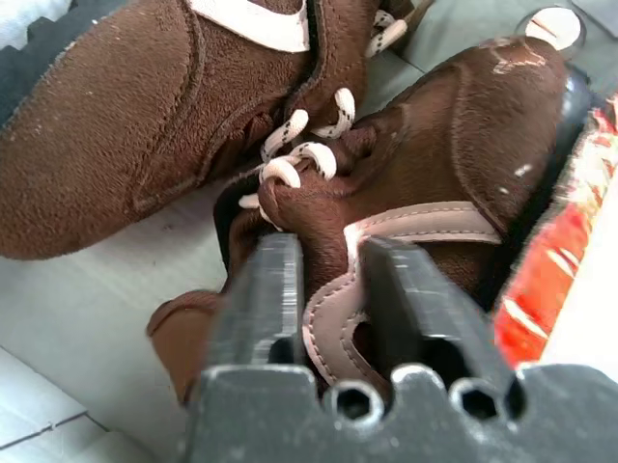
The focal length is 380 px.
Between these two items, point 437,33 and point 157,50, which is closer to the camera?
point 157,50

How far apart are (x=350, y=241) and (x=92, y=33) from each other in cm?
7.8

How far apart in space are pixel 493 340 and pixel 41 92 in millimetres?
102

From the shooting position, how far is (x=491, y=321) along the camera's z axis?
78 millimetres

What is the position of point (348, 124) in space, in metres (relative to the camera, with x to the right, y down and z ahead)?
(0.015, -0.035, 0.127)

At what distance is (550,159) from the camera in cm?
9.5

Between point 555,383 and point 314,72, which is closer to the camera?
point 555,383

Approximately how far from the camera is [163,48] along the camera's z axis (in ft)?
0.301

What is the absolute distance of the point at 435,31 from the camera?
16.2 cm

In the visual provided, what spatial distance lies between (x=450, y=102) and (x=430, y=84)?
1.2 centimetres

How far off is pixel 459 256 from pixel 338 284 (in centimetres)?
3.1

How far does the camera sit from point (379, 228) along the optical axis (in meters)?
0.102

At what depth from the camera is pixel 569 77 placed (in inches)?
4.06

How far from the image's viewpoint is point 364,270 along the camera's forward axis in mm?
95

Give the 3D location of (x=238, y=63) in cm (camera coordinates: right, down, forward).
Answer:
(-1.8, -4.5, 10.2)

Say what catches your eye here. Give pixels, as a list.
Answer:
- shoe (424, 242)

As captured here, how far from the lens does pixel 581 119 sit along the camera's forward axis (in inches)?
3.90

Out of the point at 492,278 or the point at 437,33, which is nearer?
the point at 492,278
